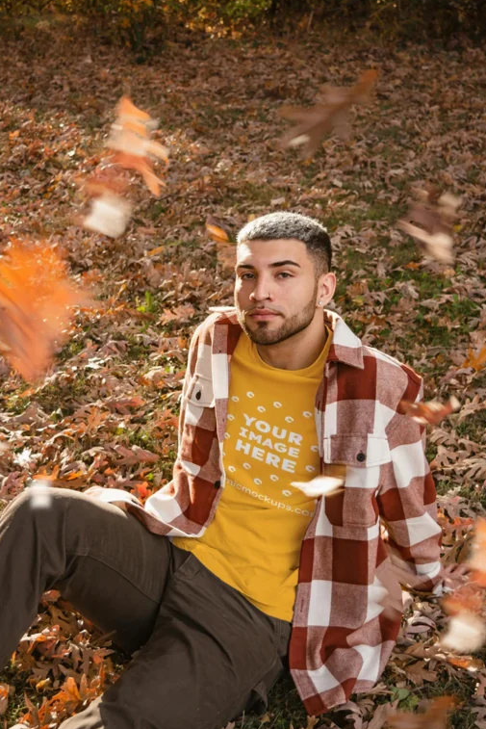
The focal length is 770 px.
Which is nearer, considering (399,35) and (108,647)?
(108,647)

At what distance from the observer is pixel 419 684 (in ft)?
10.7

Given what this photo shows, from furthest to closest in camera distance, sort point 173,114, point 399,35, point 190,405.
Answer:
point 399,35 → point 173,114 → point 190,405

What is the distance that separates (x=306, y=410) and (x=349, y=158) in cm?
667

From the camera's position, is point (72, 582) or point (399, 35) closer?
point (72, 582)

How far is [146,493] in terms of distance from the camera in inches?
159

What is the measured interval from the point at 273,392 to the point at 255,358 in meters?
0.16

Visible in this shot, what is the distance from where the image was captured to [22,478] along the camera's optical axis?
4169 mm

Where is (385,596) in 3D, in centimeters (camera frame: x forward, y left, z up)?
(305, -56, -92)

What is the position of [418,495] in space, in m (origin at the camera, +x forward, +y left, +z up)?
(2.92, -0.66, -0.50)

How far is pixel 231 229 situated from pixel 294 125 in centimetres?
405

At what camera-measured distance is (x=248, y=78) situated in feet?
40.7

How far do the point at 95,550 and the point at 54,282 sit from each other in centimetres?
423

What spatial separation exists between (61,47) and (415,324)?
33.5 ft

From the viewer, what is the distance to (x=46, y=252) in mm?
6847

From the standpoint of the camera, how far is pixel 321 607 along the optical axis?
2.85m

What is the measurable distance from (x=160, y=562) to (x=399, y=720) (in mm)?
1164

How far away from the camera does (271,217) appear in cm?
298

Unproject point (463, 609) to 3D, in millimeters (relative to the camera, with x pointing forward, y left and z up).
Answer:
(3561, -1015, -1128)

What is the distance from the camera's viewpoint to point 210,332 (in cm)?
314

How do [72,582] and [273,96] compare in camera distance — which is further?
[273,96]

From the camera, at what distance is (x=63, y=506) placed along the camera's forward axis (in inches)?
103

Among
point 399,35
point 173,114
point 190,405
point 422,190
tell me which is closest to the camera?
point 190,405
